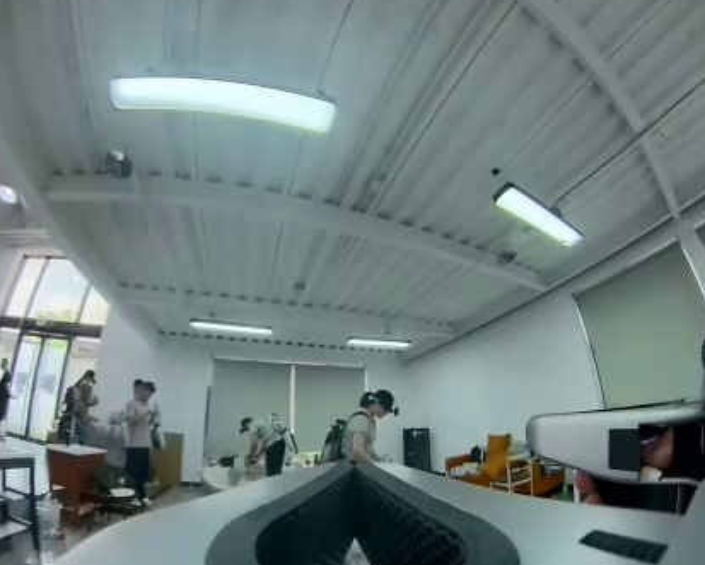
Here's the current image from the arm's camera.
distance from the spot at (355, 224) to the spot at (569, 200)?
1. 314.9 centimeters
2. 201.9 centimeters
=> 2.
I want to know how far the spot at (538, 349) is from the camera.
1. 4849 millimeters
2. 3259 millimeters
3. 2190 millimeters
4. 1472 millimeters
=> 2.
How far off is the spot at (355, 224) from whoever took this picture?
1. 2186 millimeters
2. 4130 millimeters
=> 1.
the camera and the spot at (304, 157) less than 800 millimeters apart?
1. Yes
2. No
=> 2.
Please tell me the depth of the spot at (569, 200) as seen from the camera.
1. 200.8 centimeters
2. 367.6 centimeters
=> 1.
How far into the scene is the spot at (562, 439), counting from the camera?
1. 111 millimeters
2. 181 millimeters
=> 1.
